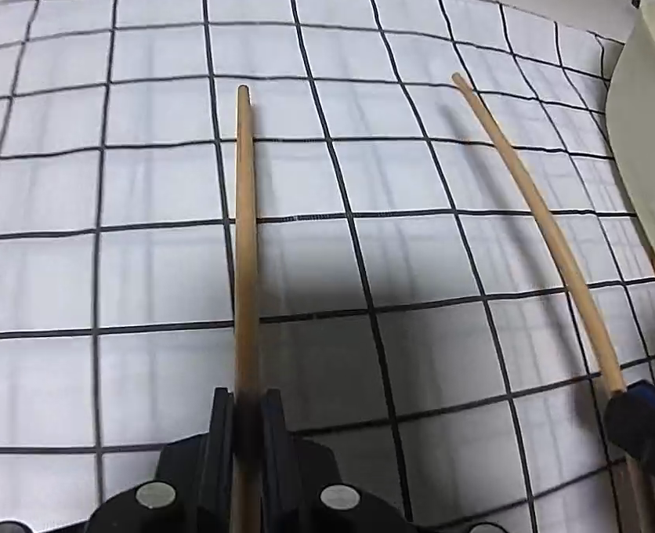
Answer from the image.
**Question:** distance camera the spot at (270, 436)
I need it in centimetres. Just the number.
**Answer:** 9.6

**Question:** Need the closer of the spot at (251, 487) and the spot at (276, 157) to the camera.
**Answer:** spot at (251, 487)

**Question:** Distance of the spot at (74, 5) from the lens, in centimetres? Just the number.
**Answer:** 20.4

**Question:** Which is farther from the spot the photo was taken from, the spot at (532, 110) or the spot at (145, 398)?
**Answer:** spot at (532, 110)

